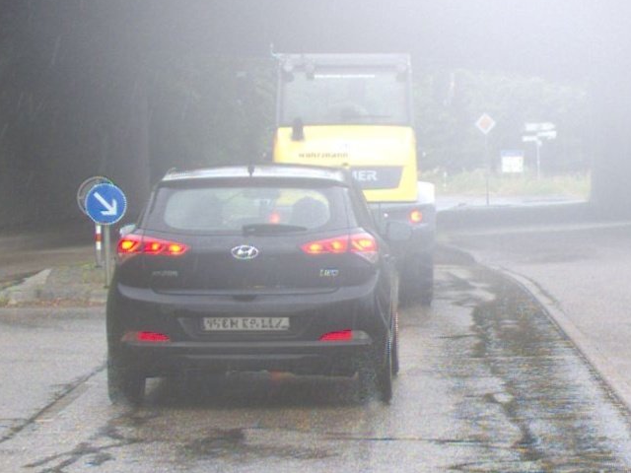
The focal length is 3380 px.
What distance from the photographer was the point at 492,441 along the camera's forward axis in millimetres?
17829

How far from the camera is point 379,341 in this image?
19439 mm

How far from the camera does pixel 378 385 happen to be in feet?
64.6

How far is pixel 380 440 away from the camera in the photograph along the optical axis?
1786 cm
